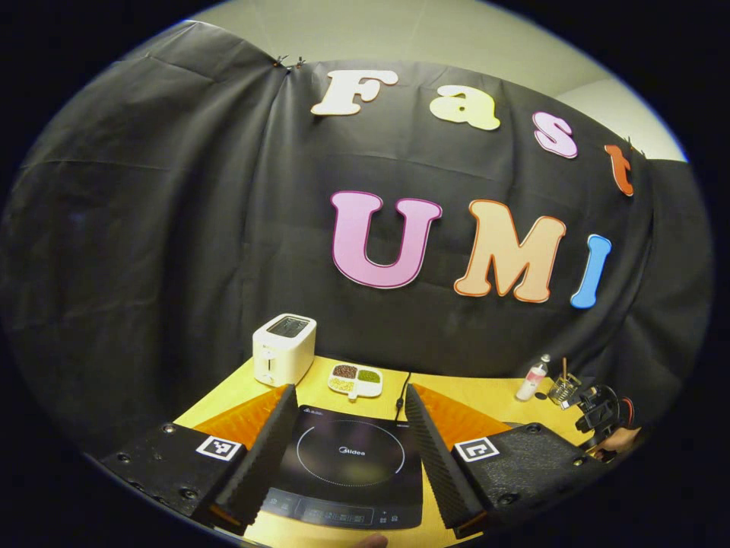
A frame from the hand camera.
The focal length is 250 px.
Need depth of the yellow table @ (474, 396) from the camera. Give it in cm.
61.3 cm.
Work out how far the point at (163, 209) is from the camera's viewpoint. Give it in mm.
464 mm.
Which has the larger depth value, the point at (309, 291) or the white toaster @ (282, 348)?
The point at (309, 291).
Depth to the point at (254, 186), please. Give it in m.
0.751 m.
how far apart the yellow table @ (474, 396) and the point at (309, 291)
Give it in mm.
655 mm.
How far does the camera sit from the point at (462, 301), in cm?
69.2 cm.
